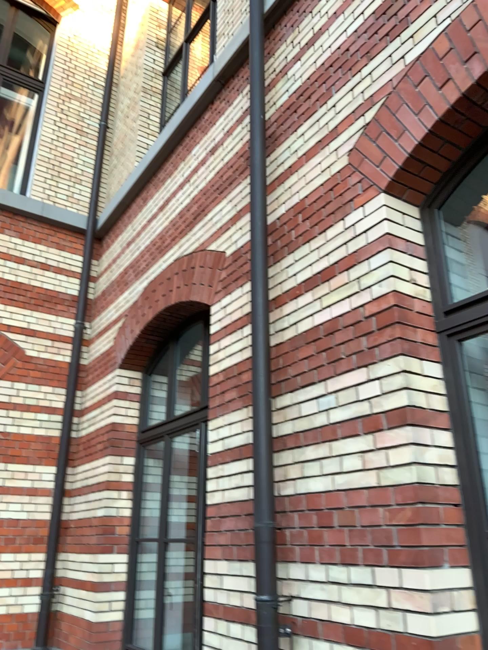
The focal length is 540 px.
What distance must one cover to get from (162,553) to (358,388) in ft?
9.70

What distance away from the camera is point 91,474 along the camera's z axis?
15.0ft

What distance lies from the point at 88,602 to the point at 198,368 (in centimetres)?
207

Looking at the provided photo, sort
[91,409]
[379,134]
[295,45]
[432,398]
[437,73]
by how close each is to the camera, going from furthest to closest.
[91,409]
[295,45]
[379,134]
[437,73]
[432,398]

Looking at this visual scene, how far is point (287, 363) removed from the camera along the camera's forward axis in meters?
2.71

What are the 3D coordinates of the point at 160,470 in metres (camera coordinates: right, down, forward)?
(-0.72, 1.33, 4.74)

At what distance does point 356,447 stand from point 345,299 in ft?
2.20

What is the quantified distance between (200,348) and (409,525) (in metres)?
2.31

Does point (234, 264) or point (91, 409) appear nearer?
point (234, 264)

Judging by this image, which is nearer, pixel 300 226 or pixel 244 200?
pixel 300 226

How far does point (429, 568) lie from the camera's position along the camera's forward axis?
1934 mm

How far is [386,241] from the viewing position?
2455 mm

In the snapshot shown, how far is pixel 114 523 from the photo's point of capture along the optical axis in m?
4.52

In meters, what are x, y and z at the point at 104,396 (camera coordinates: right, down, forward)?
(-1.25, 0.70, 4.87)

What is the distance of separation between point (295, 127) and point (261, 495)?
2.08m

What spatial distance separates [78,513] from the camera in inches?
175

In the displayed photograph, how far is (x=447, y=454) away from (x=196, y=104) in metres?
3.56

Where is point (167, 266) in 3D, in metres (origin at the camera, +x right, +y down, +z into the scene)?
(-0.60, -0.41, 4.29)

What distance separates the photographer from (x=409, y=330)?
2303 millimetres

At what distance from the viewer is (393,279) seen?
93.3 inches

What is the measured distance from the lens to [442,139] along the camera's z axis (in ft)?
7.73

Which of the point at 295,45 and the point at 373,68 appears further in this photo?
the point at 295,45

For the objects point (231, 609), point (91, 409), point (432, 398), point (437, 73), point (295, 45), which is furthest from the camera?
point (91, 409)
